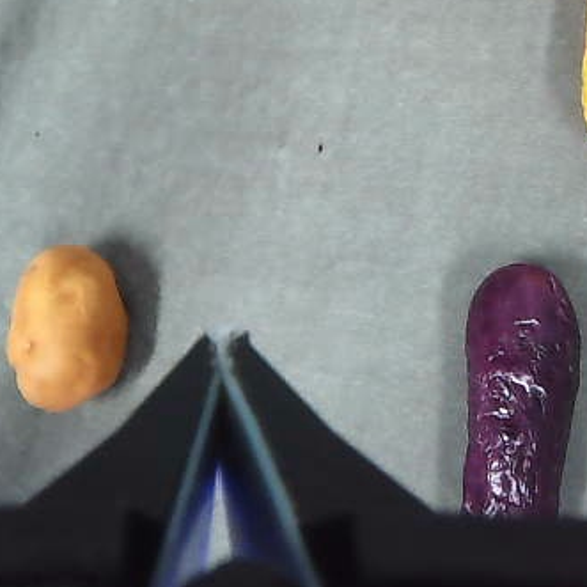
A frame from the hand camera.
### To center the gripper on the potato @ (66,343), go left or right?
left

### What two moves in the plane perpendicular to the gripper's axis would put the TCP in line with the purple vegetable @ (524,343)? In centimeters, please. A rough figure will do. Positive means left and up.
(-12, -10)

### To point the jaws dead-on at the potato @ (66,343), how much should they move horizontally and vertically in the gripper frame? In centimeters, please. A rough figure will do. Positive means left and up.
(8, -15)

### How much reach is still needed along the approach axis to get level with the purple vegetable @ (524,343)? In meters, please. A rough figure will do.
0.16

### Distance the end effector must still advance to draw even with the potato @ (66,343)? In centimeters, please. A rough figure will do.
25

